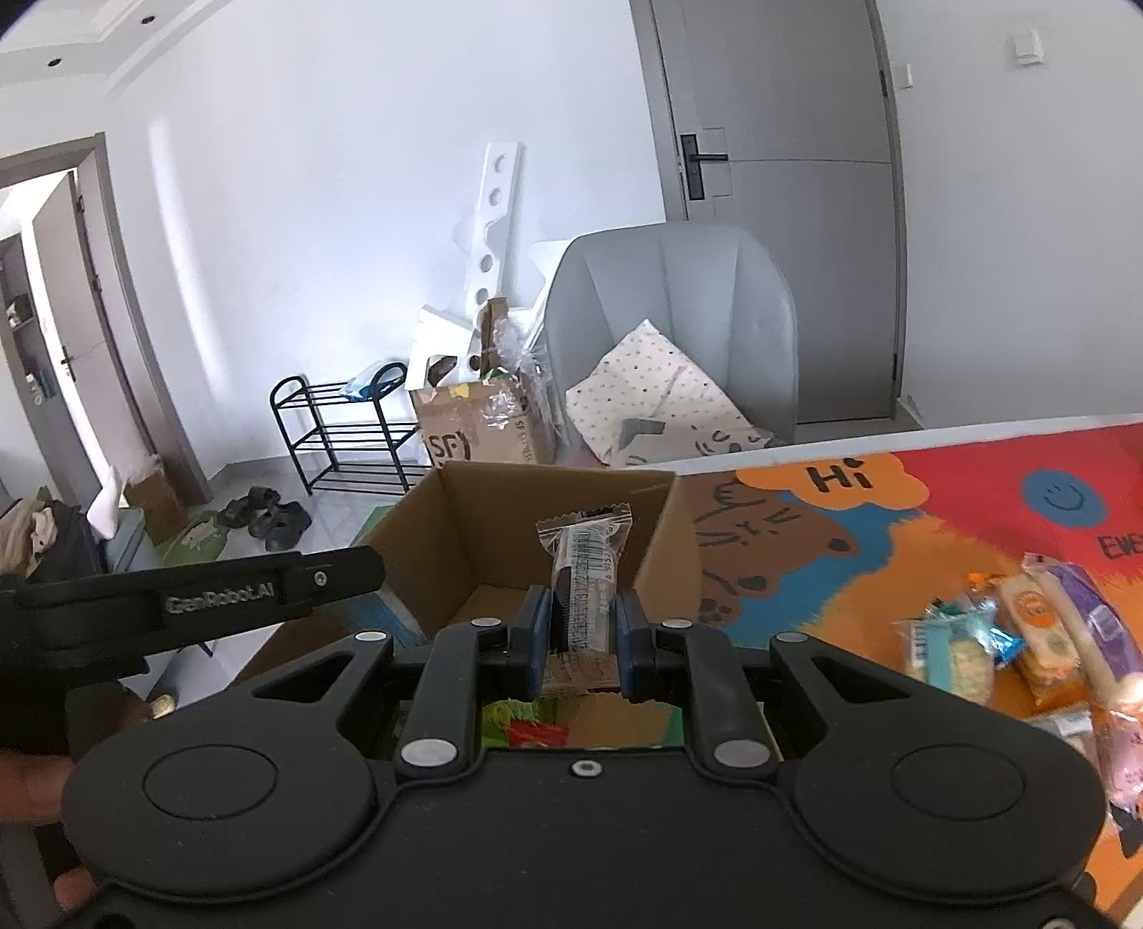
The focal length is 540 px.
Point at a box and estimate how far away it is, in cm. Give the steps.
Position in the image: (478, 421)
Endpoints: (422, 434), (541, 418)
Apparent span = sqrt((541 - 422)^2 + (434 - 418)^2) = 120 px
Physical span: about 42.2 cm
Distance = focal length * physical span / apparent span = 540 * 42.2 / 120 = 189.9 cm
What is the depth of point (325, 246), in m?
1.785
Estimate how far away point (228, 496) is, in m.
2.240
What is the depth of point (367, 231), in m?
1.747
